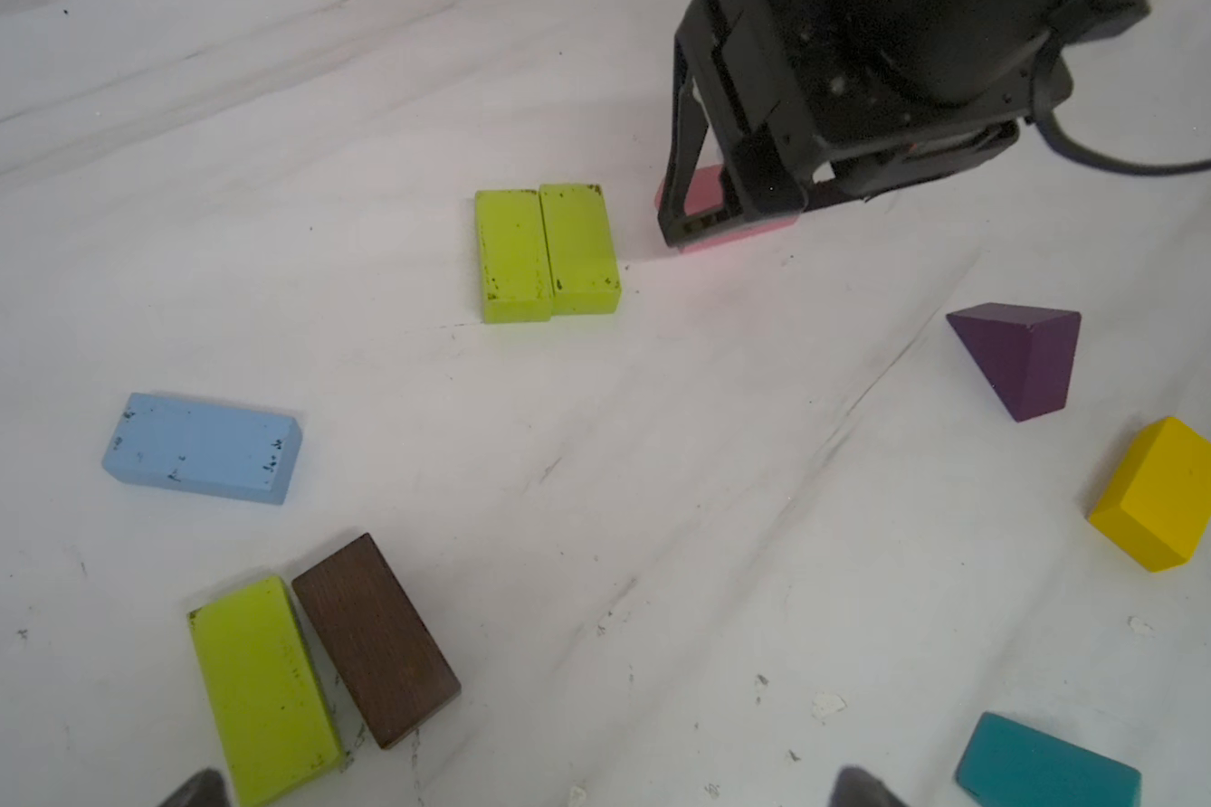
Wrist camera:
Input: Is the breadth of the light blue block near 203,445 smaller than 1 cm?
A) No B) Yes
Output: A
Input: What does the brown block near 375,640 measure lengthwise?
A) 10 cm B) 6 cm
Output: B
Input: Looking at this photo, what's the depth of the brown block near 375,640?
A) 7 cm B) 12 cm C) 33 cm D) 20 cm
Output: D
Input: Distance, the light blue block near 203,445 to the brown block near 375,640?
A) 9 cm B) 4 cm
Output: A
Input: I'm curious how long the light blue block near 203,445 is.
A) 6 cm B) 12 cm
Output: A
